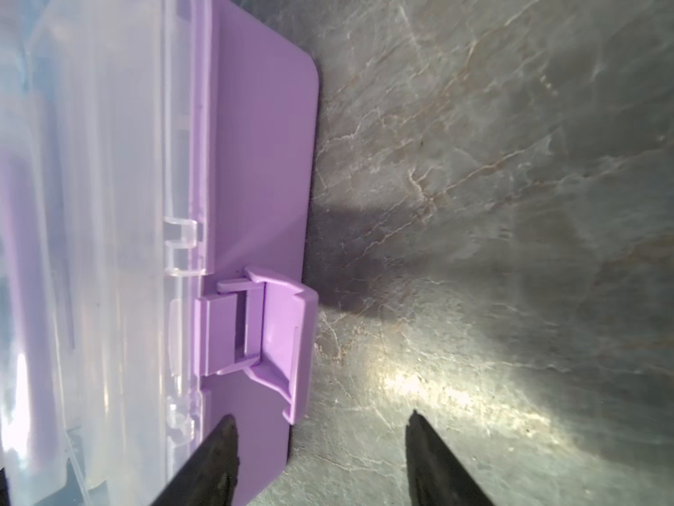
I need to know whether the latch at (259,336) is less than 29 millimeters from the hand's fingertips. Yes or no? No
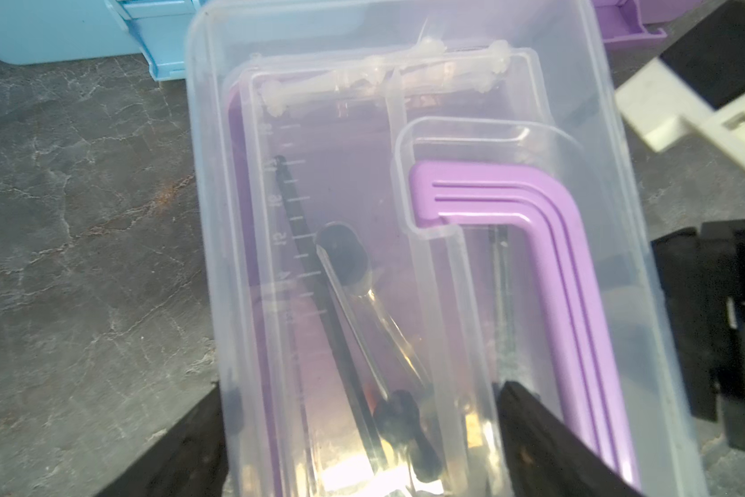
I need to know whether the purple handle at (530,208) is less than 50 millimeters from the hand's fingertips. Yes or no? No
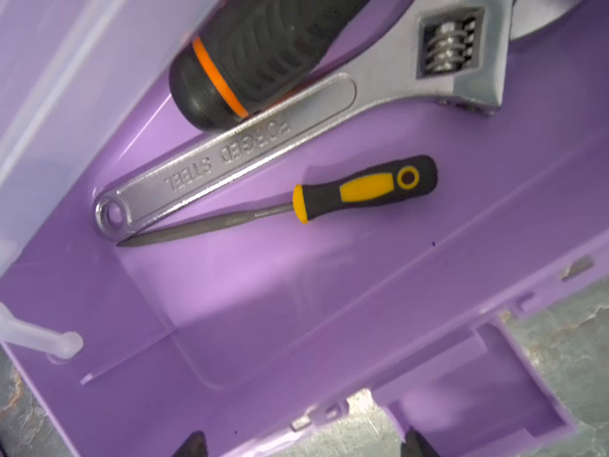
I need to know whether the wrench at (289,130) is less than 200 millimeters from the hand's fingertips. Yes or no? Yes
